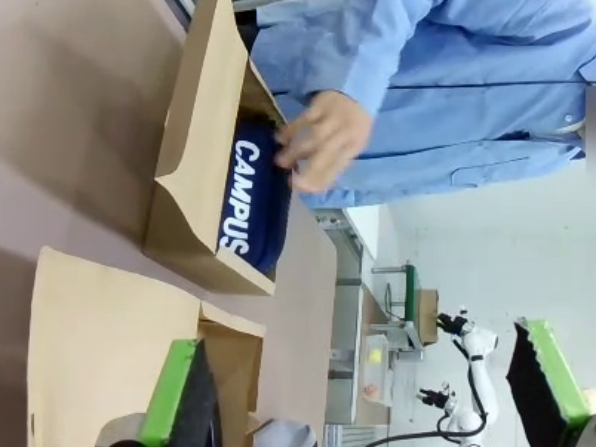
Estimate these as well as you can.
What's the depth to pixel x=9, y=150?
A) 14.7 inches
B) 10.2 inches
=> A
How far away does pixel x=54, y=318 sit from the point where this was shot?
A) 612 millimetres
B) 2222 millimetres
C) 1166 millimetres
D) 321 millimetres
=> D
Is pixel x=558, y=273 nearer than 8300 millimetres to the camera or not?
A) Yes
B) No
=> A
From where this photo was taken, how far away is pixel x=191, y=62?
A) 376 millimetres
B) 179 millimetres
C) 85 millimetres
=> A
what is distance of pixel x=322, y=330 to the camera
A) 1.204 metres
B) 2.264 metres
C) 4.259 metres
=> A
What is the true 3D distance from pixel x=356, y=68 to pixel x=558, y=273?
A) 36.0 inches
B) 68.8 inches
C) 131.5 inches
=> C
